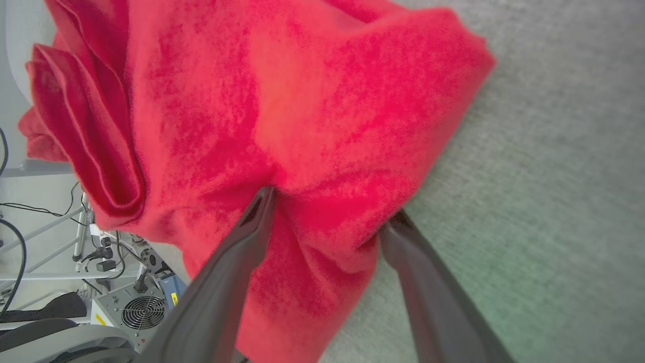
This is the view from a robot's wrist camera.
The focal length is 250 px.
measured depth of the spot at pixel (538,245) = 7.4 cm.
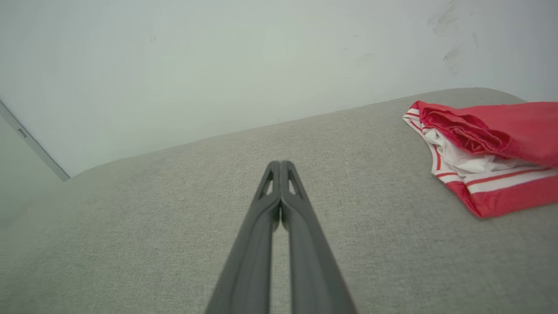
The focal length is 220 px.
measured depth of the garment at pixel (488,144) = 18.8 cm.
